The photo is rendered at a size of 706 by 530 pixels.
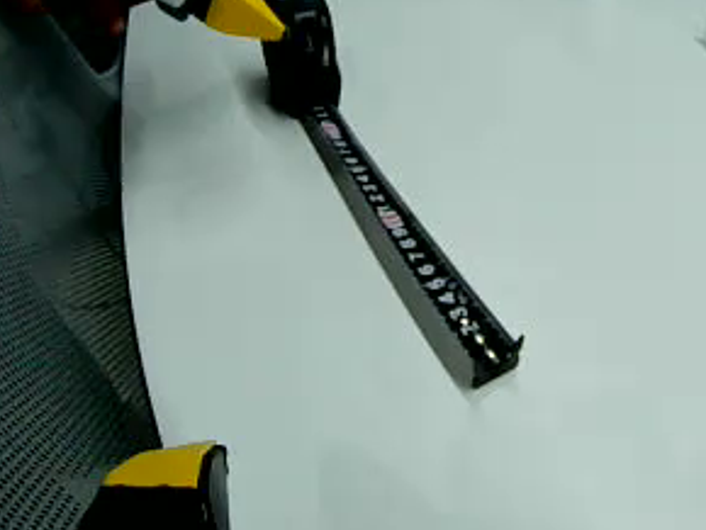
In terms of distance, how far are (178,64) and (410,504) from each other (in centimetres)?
41.8

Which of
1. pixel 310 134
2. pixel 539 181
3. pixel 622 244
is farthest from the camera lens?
pixel 310 134

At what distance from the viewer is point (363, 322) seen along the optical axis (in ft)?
0.814

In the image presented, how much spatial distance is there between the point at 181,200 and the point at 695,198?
0.330 metres

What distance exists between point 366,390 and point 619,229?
16.9cm

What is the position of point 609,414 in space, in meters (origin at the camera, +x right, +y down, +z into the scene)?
(0.107, 0.069, 0.199)

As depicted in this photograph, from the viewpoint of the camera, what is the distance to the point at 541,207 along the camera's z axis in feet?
0.927

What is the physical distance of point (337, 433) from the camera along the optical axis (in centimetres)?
21.3

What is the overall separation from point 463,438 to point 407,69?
299 mm

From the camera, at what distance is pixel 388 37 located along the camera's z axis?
1.423 feet

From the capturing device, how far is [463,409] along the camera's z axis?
213mm

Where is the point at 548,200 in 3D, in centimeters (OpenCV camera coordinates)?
(11.5, -3.7, 28.5)

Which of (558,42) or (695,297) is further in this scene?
(558,42)

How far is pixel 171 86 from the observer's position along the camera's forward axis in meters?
0.419

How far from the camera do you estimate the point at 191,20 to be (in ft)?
1.692

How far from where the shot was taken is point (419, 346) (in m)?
0.236

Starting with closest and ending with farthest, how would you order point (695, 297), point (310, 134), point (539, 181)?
point (695, 297), point (539, 181), point (310, 134)

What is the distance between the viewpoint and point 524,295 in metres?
0.245

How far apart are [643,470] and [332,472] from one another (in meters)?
0.129

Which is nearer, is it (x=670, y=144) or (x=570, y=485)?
(x=570, y=485)

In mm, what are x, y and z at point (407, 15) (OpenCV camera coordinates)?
(43, -243, 465)

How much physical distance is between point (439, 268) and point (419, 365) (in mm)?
52

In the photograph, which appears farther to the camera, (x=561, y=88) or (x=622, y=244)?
(x=561, y=88)
